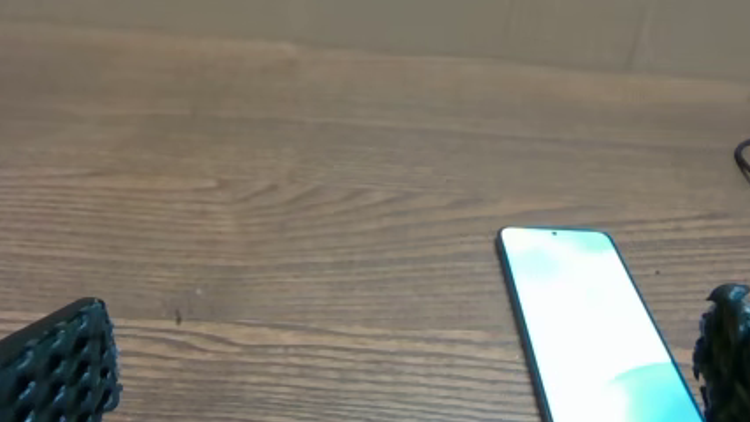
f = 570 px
Input: How far laterally do the gripper fingers have to travel to be aligned with the phone at pixel (610, 384)?
Output: Right 0.107 meters
Input: How far ahead of your fingertips is the phone at pixel (610, 384), counting only the way the gripper faces?
Output: 0.123 meters
